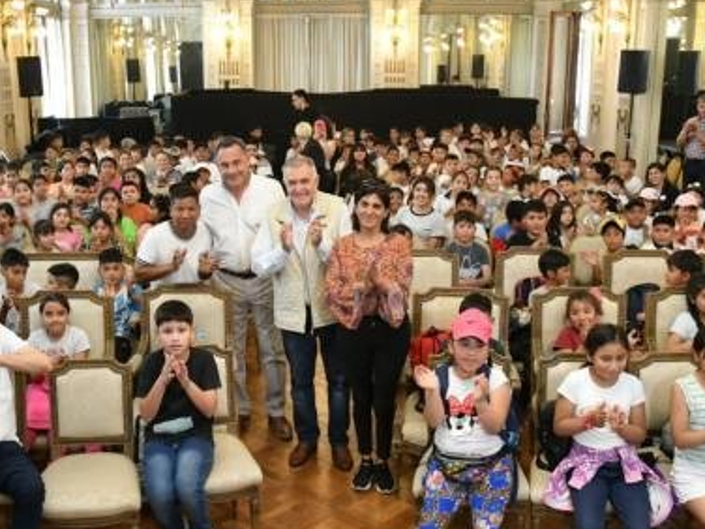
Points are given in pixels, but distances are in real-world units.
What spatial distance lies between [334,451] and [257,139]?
8651mm

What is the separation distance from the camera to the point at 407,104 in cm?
1505

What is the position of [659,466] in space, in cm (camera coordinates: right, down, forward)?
(133, 88, 384)

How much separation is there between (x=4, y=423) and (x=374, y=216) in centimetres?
188

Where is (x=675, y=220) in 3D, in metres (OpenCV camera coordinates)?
(2.31, -0.31, 6.34)

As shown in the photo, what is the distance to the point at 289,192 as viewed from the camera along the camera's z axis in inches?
174

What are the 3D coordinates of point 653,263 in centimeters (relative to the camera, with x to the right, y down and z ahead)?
(187, -1, 551)

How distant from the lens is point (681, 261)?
5054mm

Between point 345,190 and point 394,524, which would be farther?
point 345,190

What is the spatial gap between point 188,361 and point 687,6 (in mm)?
15014

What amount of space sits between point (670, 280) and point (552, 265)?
2.30ft

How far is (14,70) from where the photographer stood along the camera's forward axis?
43.3 ft

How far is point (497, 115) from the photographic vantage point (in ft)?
50.0

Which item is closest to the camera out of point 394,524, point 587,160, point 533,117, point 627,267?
point 394,524

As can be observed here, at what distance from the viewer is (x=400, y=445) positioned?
429 cm

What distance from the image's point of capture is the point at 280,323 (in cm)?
453

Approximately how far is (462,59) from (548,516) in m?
17.9

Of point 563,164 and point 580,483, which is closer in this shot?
point 580,483

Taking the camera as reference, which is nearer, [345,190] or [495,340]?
[495,340]

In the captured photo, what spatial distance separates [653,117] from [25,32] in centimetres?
967

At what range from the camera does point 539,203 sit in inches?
241

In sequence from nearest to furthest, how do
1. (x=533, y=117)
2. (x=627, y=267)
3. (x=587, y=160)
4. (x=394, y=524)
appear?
(x=394, y=524), (x=627, y=267), (x=587, y=160), (x=533, y=117)

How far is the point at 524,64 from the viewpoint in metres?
19.1
